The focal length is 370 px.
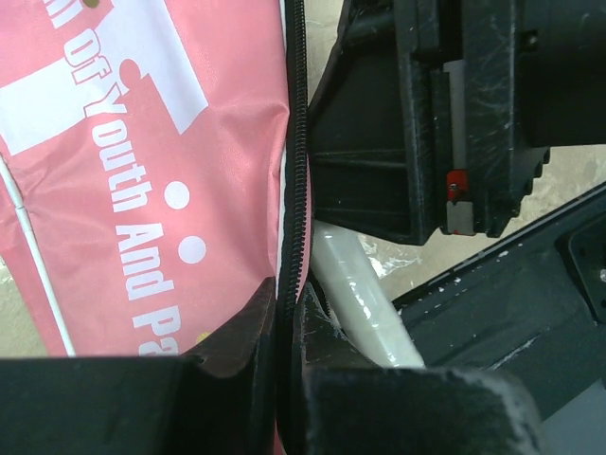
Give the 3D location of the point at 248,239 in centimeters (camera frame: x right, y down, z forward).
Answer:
(-2.3, 0.3, 14.2)

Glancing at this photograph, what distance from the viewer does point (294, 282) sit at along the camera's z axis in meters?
0.111

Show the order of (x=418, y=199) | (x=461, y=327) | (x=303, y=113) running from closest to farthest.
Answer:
(x=418, y=199) < (x=303, y=113) < (x=461, y=327)

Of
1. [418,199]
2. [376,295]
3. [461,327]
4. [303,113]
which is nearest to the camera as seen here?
[418,199]

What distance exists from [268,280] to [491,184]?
0.073 metres

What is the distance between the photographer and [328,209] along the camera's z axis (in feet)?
0.471

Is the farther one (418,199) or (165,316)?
(165,316)

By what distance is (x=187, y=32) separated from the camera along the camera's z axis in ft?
0.480

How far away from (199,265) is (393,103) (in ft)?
0.311

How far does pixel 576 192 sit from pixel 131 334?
0.317 m

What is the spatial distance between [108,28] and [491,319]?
268 millimetres

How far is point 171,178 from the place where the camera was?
0.499ft

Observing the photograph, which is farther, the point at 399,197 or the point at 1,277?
the point at 1,277

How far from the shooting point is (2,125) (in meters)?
0.164

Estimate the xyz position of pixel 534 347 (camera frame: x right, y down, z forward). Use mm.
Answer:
(153, 79, 248)

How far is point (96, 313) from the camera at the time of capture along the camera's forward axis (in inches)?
5.99

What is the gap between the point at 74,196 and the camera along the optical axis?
0.158m

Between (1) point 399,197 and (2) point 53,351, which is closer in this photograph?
(1) point 399,197

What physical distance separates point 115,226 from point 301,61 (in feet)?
0.329

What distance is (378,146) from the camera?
12.0 centimetres

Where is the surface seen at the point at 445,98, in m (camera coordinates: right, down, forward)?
(0.036, -0.035, 0.098)

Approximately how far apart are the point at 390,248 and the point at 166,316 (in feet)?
0.462

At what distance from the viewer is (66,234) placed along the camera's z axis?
15.6 cm
